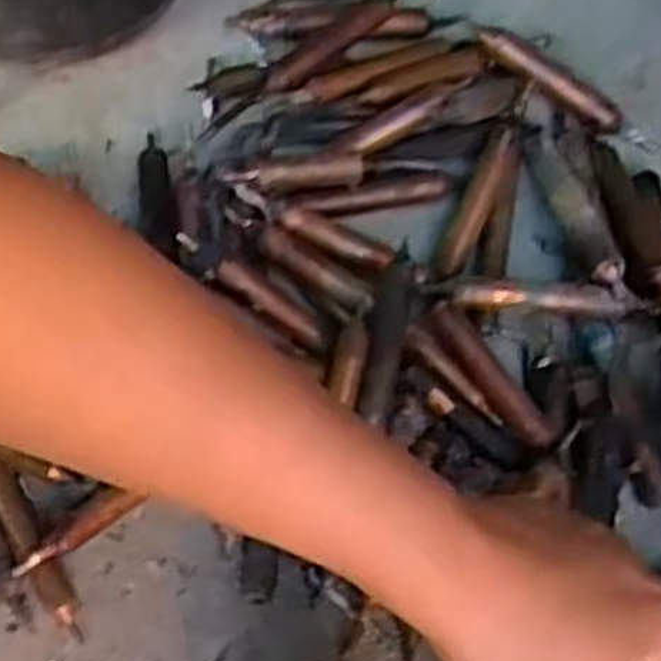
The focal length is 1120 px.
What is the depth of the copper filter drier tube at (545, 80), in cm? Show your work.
Edge pixels: (475, 28), (622, 125)
Actual span: about 10.7 cm
Apparent span = sqrt((622 - 475)^2 + (125 - 28)^2) = 176 px
Depth = focal length * actual span / apparent span = 1120 * 10.7 / 176 = 68.1 cm
